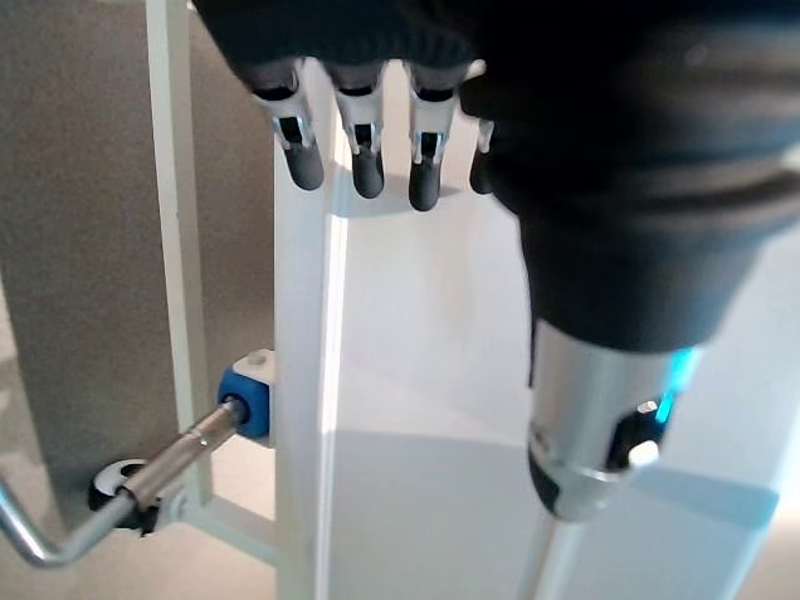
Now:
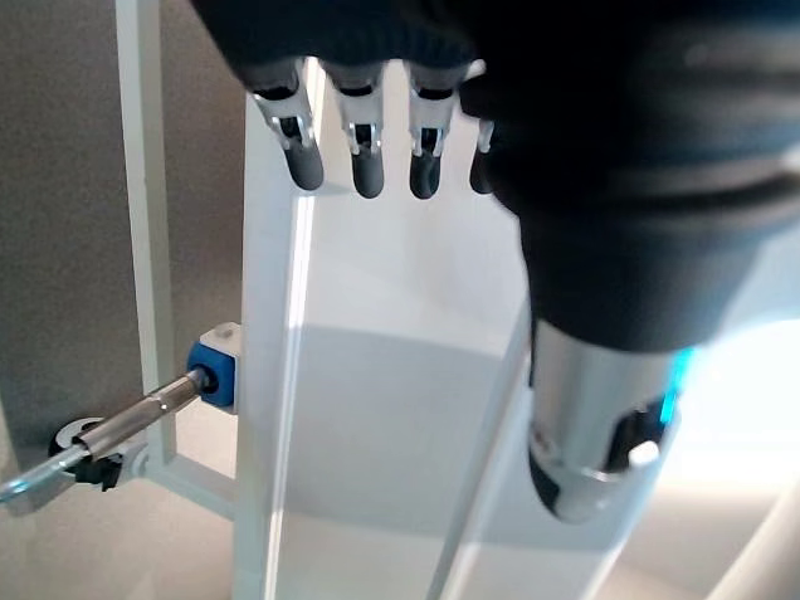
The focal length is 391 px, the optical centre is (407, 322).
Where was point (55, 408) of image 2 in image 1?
[94, 451]
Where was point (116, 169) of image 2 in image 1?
[151, 210]
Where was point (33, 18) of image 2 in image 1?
[68, 68]
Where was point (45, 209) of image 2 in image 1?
[84, 251]
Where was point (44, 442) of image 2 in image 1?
[84, 486]
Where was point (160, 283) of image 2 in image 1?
[194, 317]
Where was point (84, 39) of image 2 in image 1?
[118, 87]
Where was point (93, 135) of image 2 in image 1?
[129, 178]
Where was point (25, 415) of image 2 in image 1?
[65, 460]
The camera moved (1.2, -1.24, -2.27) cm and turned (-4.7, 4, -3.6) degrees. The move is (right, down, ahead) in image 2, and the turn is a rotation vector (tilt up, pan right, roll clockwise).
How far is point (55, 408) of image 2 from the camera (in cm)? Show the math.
Match in image 1: (94, 451)
Lens distortion: small
With the camera's turn undone = (94, 451) rotated by (4.7, -4, 3.6) degrees = (47, 402)
Parallax in x = 47 - 55 = -8 px, too small to triangulate
Depth: about 46.7 cm
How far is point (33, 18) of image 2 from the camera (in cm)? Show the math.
Match in image 1: (68, 68)
Lens distortion: too large to triangulate
Depth: about 35.5 cm
